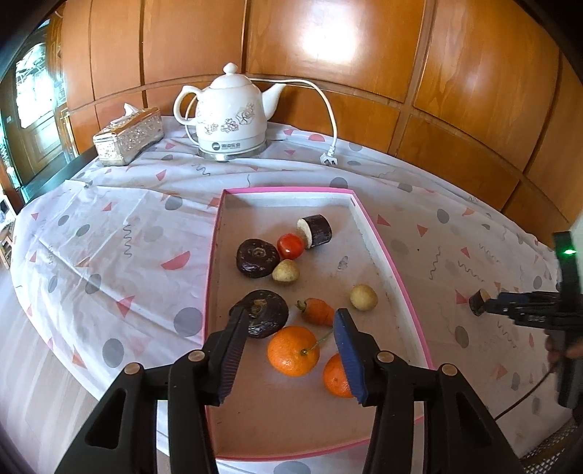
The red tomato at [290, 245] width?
The red tomato at [290, 245]: about 27 mm.

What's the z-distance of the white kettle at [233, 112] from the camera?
I'd estimate 339 mm.

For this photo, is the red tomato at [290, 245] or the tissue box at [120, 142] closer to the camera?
Going with the red tomato.

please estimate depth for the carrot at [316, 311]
195 mm.

